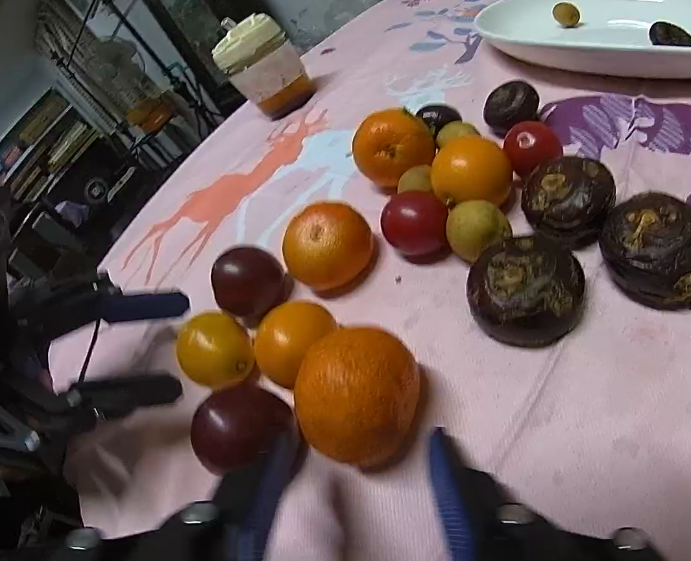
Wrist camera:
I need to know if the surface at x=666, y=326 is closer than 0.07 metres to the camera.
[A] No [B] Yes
[A] No
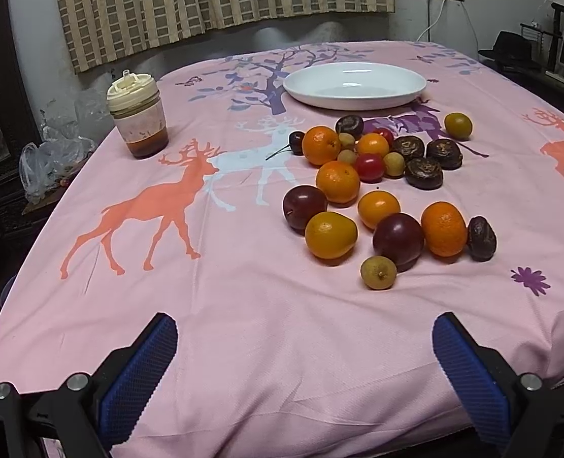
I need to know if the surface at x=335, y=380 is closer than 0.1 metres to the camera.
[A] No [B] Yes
[A] No
